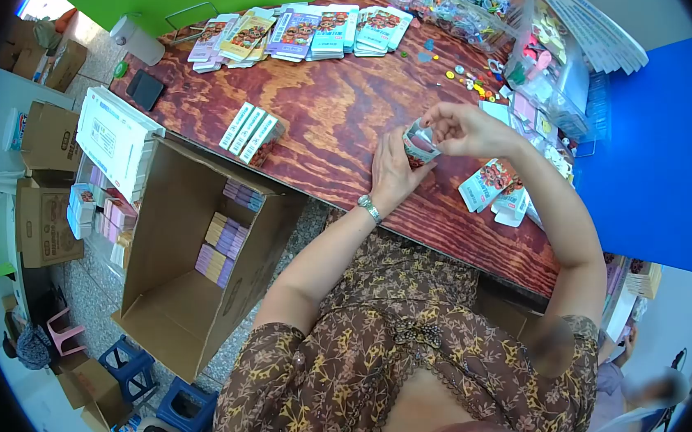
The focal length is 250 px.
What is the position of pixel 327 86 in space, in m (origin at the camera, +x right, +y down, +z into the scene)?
(-0.038, -0.259, 0.460)

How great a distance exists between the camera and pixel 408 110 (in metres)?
0.47

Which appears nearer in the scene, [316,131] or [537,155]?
[537,155]

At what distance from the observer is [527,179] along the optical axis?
26.5 cm

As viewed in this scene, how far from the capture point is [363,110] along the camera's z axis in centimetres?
46.1

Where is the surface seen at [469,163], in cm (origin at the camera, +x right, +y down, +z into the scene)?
(25.6, -10.7, 47.3)

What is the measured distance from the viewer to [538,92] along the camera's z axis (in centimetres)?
43.2

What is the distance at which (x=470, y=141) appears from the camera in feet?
0.92

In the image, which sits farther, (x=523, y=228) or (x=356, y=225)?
(x=523, y=228)

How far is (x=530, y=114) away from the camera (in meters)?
0.47

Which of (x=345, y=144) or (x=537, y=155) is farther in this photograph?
(x=345, y=144)

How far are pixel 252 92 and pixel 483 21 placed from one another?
579 millimetres

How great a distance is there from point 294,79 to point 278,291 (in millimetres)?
403

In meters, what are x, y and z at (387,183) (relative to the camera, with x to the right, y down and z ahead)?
(0.066, -0.051, 0.399)

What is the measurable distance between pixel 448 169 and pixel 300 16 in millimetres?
461

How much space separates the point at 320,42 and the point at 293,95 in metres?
0.13

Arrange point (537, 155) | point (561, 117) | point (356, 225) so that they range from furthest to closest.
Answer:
point (561, 117) → point (356, 225) → point (537, 155)

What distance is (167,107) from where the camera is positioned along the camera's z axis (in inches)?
18.04

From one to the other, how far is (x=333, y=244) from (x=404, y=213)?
0.559ft

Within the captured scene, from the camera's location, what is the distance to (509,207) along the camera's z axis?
0.43 meters

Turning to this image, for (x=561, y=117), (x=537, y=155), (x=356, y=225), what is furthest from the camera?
(x=561, y=117)

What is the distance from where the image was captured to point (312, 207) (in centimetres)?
110.6

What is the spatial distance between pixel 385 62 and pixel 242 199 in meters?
0.79
